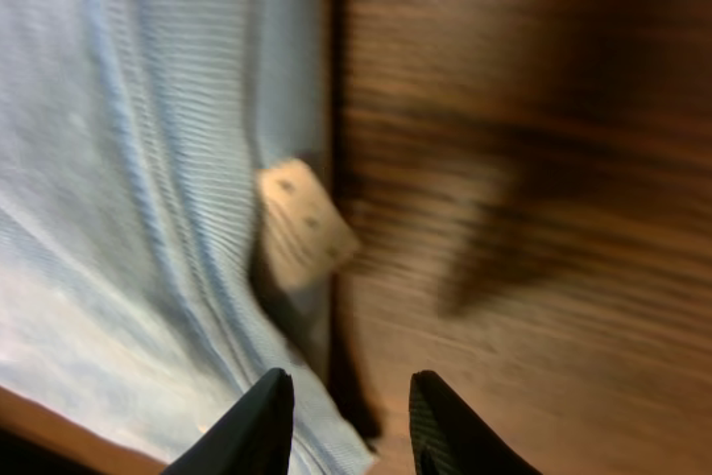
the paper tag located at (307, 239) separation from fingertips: 3.6 centimeters.
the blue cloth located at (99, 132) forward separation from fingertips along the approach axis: 3.3 centimeters.
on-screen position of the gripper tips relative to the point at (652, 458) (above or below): Above.
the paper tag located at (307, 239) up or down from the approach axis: Up.
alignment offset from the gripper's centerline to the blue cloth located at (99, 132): Left: 6.1 centimeters / up: 5.1 centimeters.
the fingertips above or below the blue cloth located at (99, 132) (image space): Below.
